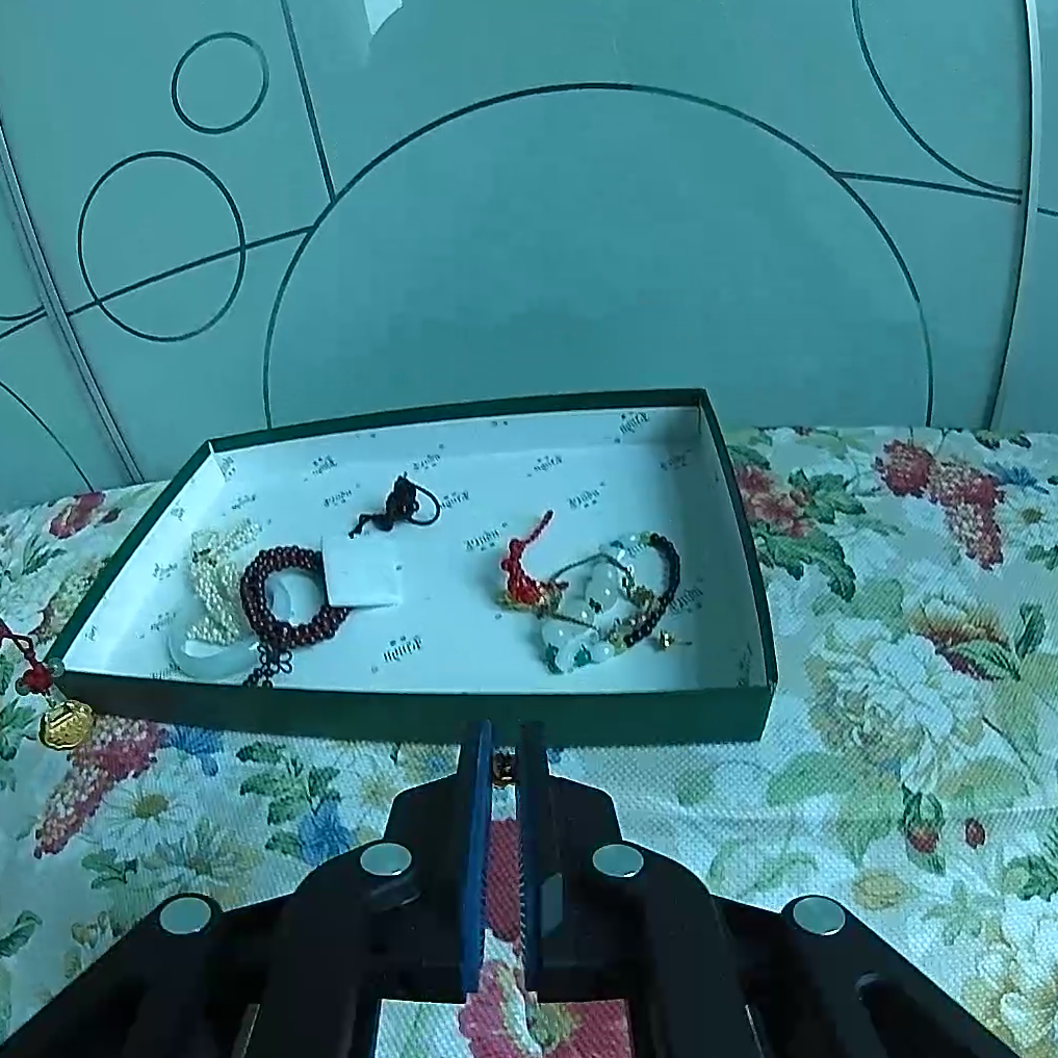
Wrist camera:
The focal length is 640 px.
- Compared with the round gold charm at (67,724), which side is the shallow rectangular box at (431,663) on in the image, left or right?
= right
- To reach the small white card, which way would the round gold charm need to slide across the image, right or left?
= right
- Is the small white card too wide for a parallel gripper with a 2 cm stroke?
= Yep
